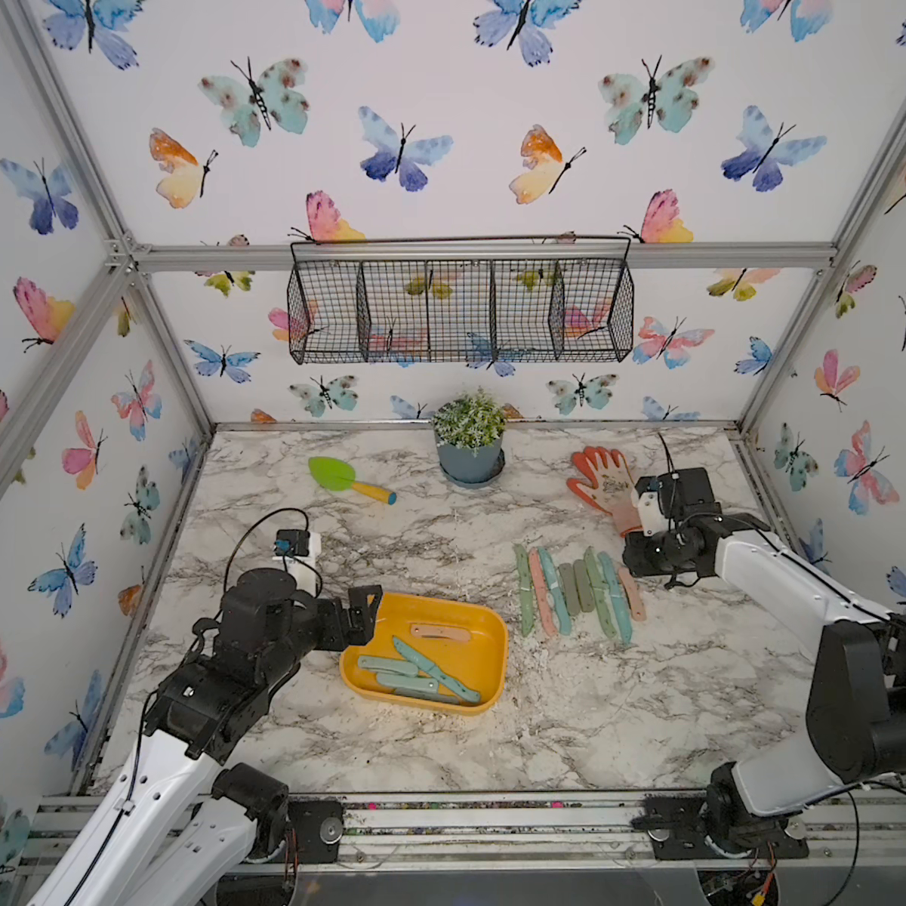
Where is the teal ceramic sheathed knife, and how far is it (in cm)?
(550, 573), 100.2 cm
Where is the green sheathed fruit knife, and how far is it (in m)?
(522, 550), 1.037 m
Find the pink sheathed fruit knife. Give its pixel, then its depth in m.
(537, 571), 1.002 m
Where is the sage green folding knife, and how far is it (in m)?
(566, 576), 1.001 m
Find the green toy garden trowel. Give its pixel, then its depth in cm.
(335, 474), 115.5 cm
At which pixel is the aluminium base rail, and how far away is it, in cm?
(377, 833), 76.4 cm
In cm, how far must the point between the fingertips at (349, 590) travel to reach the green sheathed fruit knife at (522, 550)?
38.7
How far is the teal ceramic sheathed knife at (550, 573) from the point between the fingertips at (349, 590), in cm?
39.6
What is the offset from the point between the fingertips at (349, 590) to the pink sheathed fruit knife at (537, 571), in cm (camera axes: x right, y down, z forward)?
28.8, 1.3, 24.6
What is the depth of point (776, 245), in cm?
96.0
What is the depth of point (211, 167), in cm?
86.6
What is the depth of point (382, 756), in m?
0.82
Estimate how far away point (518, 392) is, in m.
1.23
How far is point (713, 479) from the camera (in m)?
1.15
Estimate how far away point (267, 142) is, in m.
0.84
